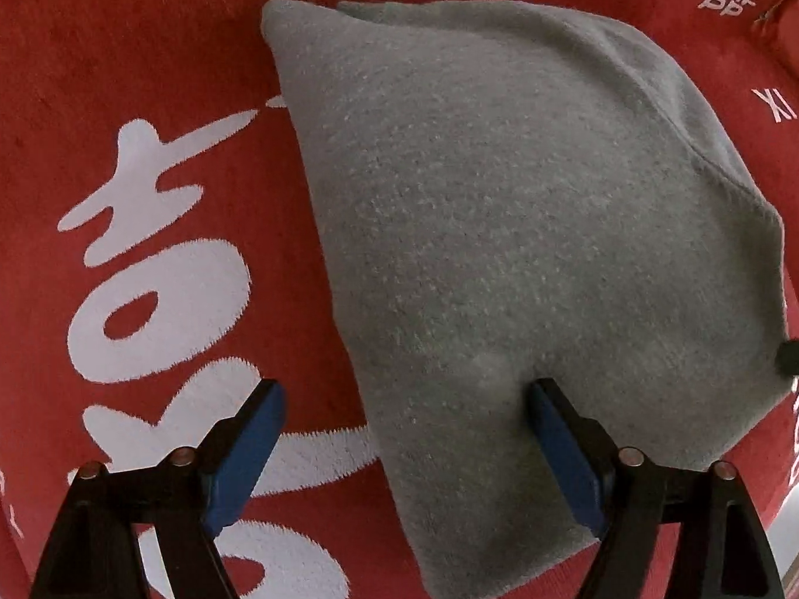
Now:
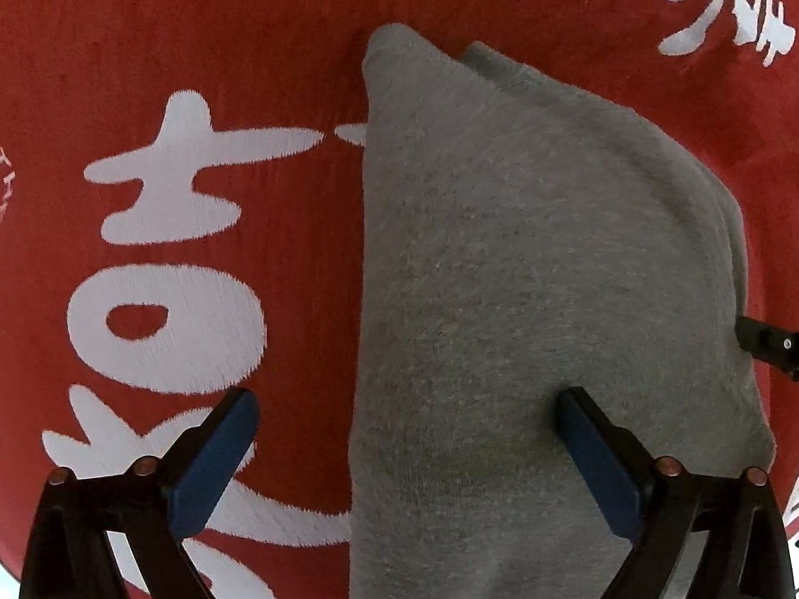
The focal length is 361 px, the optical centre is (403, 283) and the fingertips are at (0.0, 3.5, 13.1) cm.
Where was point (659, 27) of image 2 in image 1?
out of view
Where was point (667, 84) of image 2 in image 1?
out of view
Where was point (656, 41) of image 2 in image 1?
out of view
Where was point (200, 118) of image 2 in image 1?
[149, 138]
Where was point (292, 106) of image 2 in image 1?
[225, 98]
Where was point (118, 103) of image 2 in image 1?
[74, 151]
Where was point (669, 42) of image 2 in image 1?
out of view
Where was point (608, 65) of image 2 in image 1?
out of view
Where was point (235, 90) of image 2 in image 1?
[174, 103]
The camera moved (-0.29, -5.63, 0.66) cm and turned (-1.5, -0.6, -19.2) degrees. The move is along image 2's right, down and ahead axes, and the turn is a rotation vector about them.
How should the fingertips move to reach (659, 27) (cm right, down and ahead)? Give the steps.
Match in image 1: out of view, so can't triangulate
Depth ≈ 13.7 cm
Right of the camera ≈ 16.0 cm
Down from the camera ≈ -16.0 cm
From the fingertips = (right, down, depth) - fingertips = (16.0, -16.0, 13.7) - (0.0, 3.5, 13.1) = (16.0, -19.5, 0.6) cm
If I closed now, would that point be between the fingertips? no
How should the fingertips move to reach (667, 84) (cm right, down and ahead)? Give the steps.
Match in image 1: out of view, so can't triangulate
Depth ≈ 17.2 cm
Right of the camera ≈ 18.5 cm
Down from the camera ≈ -14.0 cm
From the fingertips = (right, down, depth) - fingertips = (18.5, -14.0, 17.2) - (0.0, 3.5, 13.1) = (18.5, -17.5, 4.1) cm
If I closed now, would that point be between the fingertips? no
